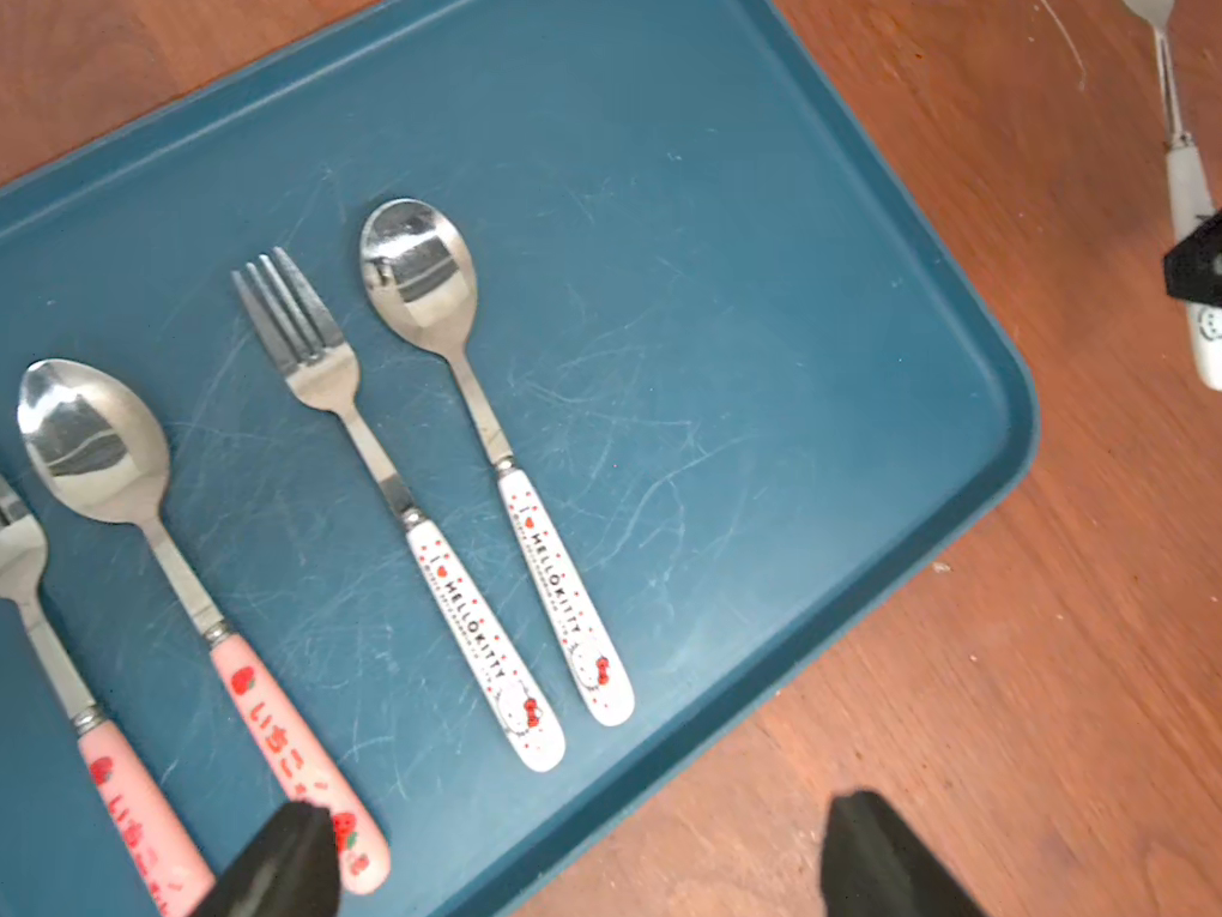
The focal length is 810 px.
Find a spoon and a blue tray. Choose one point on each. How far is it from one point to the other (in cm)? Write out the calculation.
Spoon: pixel (89, 424), depth ≈ 24.8 cm
Blue tray: pixel (751, 369), depth ≈ 30.2 cm
Offset across the image ≈ 21.5 cm
Depth offset = 30.2 - 24.8 = 5.4 cm
Total distance = √(offset across the image² + depth offset²) = √(21.5² + 5.4²) = 22.2 cm
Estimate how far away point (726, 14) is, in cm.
33.8
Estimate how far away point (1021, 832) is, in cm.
28.2
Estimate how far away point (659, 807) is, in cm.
26.6
